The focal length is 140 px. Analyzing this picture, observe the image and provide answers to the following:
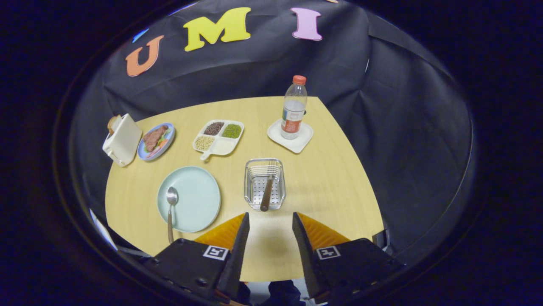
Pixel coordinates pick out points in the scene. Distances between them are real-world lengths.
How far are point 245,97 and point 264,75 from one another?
0.578ft

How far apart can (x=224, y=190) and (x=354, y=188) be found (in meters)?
0.346

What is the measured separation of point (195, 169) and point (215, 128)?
0.657 ft

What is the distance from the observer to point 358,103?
0.696 m

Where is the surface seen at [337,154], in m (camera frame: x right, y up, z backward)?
(0.193, 0.008, -0.399)

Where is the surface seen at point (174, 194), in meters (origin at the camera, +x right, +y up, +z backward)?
(-0.277, -0.120, -0.285)

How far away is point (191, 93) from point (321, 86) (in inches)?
29.48

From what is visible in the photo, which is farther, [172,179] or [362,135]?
[362,135]

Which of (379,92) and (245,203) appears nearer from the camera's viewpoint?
(245,203)

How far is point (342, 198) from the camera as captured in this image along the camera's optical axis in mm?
306

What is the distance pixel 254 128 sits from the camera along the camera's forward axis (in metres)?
0.479

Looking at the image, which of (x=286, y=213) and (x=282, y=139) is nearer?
(x=286, y=213)

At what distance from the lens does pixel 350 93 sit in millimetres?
675

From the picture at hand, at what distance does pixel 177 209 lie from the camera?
0.873 ft

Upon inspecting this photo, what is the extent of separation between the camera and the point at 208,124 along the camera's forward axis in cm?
46.9

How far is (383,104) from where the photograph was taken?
20.14 inches

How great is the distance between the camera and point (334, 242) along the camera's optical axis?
74 mm

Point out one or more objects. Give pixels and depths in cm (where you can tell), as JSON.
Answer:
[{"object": "pale green plate", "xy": [199, 199], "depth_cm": 29.4}, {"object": "plastic bottle", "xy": [293, 109], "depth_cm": 32.8}, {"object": "metal spoon", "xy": [172, 201], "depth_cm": 27.0}, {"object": "white toaster", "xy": [122, 139]}, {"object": "white square coaster", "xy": [303, 140], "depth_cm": 43.3}, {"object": "wire cutlery holder", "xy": [253, 185]}]
